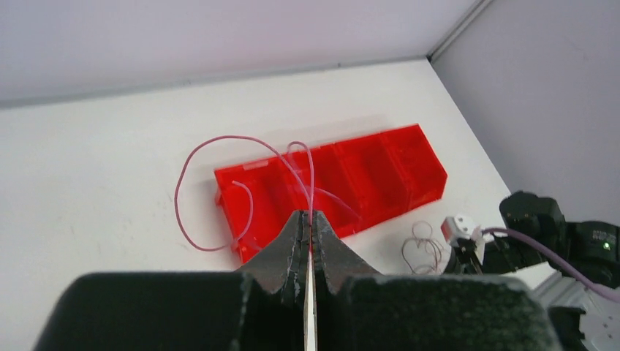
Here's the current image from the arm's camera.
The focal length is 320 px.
Q1. Which has the larger depth value, the spot at (403, 270) or the spot at (506, 129)?
A1. spot at (506, 129)

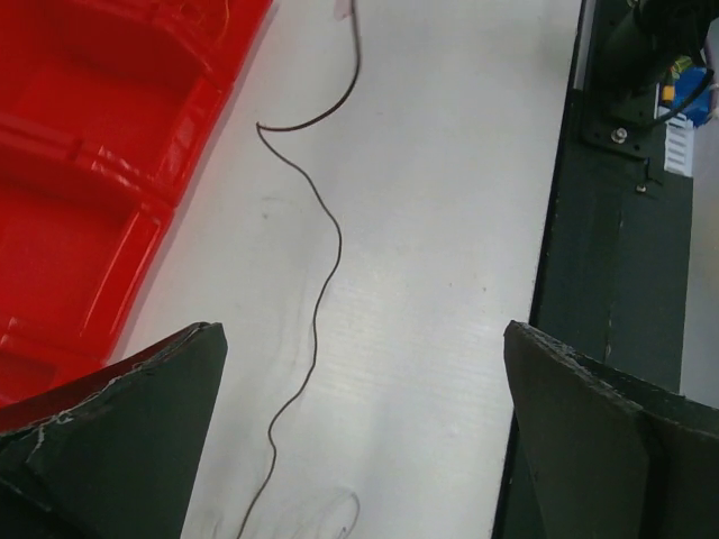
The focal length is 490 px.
Q2. Which has the larger depth value, the spot at (120, 250) or the spot at (351, 84)?
A2. spot at (351, 84)

